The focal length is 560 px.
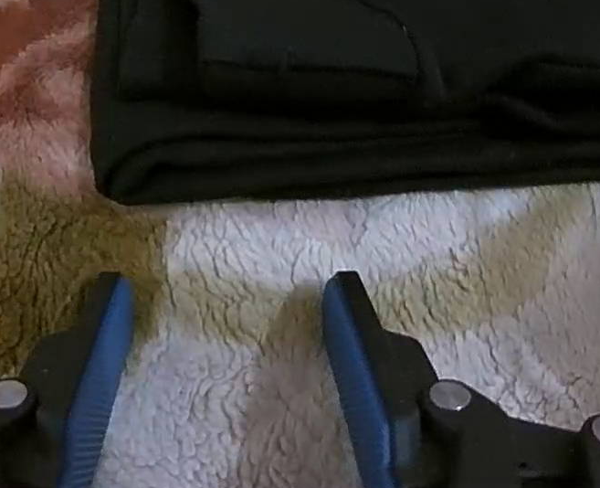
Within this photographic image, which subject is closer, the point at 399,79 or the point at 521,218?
the point at 399,79

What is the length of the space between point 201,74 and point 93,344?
57mm

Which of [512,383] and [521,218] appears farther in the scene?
[521,218]

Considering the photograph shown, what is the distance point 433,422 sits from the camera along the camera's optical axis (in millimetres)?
80

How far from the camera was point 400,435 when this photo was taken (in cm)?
7.9

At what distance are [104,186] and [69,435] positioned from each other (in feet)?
0.20

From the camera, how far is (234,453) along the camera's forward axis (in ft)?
0.35

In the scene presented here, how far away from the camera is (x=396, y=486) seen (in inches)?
2.85

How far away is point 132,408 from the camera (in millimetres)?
109

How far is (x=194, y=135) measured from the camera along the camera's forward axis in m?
0.12

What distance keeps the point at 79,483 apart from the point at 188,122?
0.08 metres

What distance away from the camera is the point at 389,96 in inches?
4.75

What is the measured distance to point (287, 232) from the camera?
0.436 ft

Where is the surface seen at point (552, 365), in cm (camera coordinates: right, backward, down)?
(6.1, -12.4, 3.1)

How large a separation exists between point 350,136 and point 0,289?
0.09 m

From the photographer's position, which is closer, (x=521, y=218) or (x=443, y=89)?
(x=443, y=89)

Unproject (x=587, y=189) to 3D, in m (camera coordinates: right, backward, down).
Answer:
(0.087, -0.152, -0.013)

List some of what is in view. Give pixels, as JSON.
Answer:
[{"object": "black pants", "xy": [379, 6]}]
